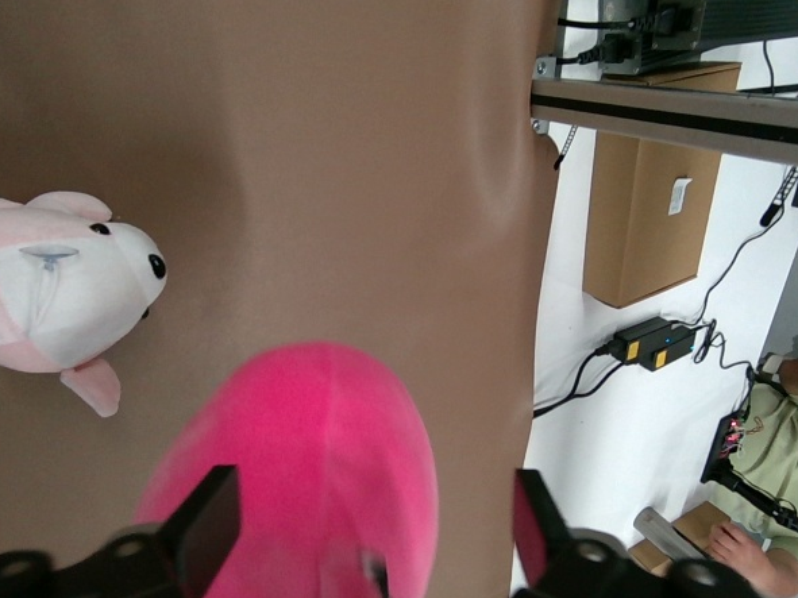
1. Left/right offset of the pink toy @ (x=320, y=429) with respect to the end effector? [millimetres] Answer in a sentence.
Relative to the jaws, the side-to-side position of the pink toy @ (x=320, y=429) is 23 mm left.
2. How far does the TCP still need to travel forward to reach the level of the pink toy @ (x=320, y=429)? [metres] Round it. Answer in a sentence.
In the pointing direction, the distance still to close between the jaws and the pink toy @ (x=320, y=429) is 0.03 m.
